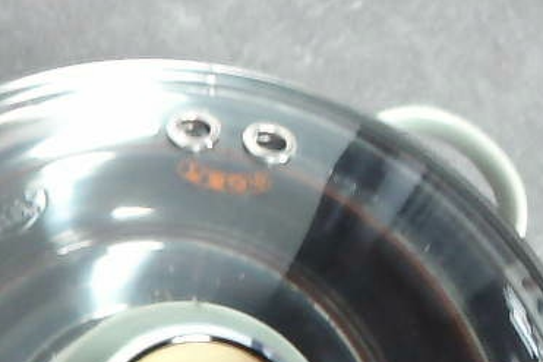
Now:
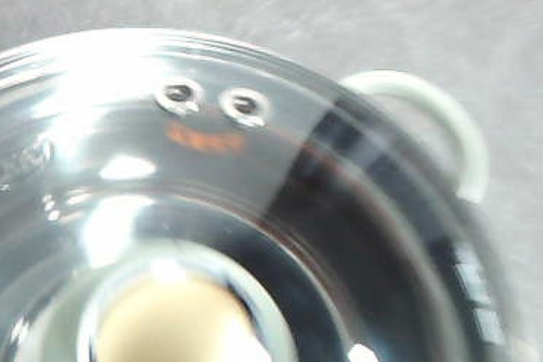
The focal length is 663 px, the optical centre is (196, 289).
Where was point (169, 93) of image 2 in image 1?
[182, 128]
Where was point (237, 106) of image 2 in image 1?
[259, 142]
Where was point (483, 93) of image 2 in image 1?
[509, 119]
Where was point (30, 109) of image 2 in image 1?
[22, 153]
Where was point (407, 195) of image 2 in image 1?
[449, 241]
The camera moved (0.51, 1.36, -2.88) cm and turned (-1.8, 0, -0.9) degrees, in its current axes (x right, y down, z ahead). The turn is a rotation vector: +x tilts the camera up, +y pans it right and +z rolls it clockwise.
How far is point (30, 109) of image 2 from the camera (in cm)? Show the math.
In image 1: (22, 153)
Lens distortion: small
With the camera's turn undone = (22, 153) rotated by (1.8, 0, 0.9) degrees = (23, 128)
Disparity in y = 128 - 109 = 19 px
Pixels from centre = 128 - 289 = -161 px
Depth = (focal length * move down - pixels from centre * move ahead) / disparity = (663 * 1.36 - (-161) * (-2.88)) / 19 = (901.68 - 463.68) / 19 = 438 / 19 = 23.1 cm
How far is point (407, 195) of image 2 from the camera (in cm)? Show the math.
In image 1: (449, 241)
Lens distortion: small
With the camera's turn undone = (449, 241) rotated by (1.8, 0, 0.9) degrees = (451, 224)
Disparity in x = 451 - 407 = 44 px
Pixels from centre = 451 - 196 = 255 px
Depth = (focal length * move right - pixels from centre * move ahead) / disparity = (663 * 0.51 - 255 * (-2.88)) / 44 = (338.13 - (-734.4)) / 44 = 1072.53 / 44 = 24.4 cm
